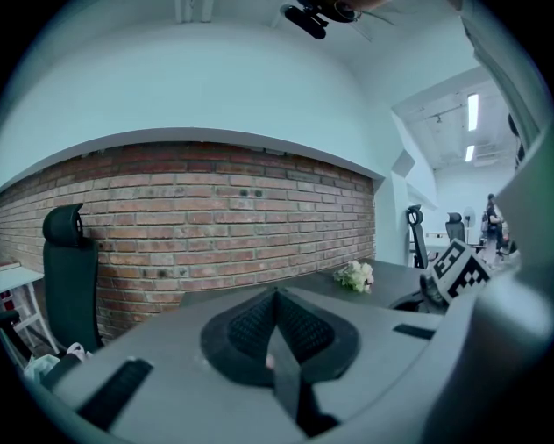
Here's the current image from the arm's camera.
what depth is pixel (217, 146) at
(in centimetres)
roughly 55.2 cm
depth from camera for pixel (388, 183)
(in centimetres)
roughly 88.1 cm
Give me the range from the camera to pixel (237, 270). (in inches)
roughly 22.6 in
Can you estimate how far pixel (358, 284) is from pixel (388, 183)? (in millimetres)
roughly 924 mm
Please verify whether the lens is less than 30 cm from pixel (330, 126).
nope
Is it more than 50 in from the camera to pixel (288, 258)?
nope
